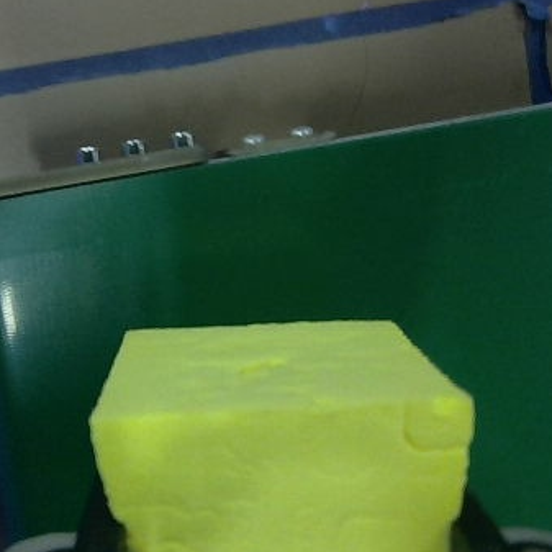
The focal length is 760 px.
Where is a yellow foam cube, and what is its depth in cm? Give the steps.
Location: (282, 462)
Edges: (99, 465), (466, 465)
Apparent size = 466 - 99 = 367 px
Actual size ≈ 5.8 cm
Depth = focal length × actual size / apparent size = 760 × 5.8 / 367 = 12.0 cm
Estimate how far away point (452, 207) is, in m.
0.223
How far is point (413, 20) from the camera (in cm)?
28.5
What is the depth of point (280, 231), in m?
0.222
